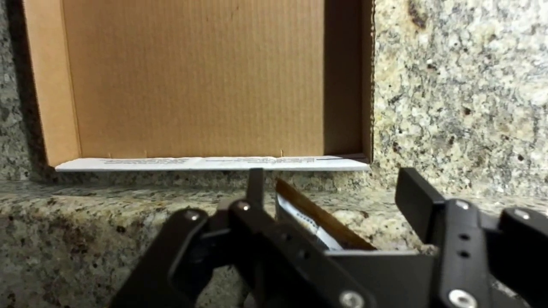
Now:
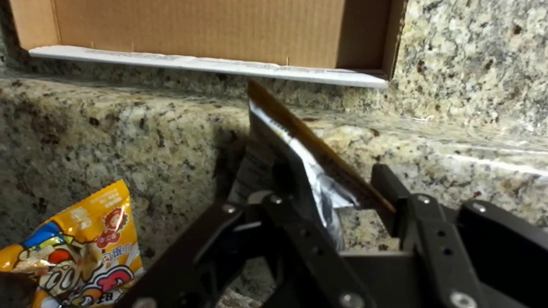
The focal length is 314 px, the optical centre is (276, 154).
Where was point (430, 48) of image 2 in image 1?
[400, 131]
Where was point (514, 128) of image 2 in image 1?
[487, 191]
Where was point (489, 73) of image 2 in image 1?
[454, 147]
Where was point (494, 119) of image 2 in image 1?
[467, 185]
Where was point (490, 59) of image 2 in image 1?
[452, 136]
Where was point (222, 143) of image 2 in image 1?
hidden
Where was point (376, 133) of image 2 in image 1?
[366, 215]
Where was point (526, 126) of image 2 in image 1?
[496, 188]
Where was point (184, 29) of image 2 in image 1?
[191, 135]
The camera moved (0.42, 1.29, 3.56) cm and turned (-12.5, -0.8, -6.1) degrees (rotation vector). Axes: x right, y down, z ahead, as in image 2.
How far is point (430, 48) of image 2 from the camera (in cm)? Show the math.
In image 1: (400, 131)
Lens distortion: small
With the camera's turn undone = (400, 131) rotated by (12.5, 0.8, 6.1) degrees = (415, 74)
Shift in y = 74 − 48 = 26 px
Pixels from centre = 74 − 154 = -80 px
Depth = (focal length × move down − pixels from centre × move ahead) ÷ shift = (314 × 1.29 − (-80) × 3.56) ÷ 26 = (405.06 − (-284.8)) ÷ 26 = 689.86 ÷ 26 = 26.5 cm
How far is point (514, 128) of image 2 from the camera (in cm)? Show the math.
In image 1: (487, 191)
Lens distortion: small
With the camera's turn undone = (487, 191) rotated by (12.5, 0.8, 6.1) degrees = (490, 145)
Shift in x = 490 − 514 = -24 px
Pixels from centre = 490 − 276 = 214 px
Depth = (focal length × move right − pixels from centre × move ahead) ÷ shift = (314 × 0.42 − 214 × 3.56) ÷ (-24) = (131.88 − 761.84) ÷ (-24) = -629.96 ÷ (-24) = 26.2 cm
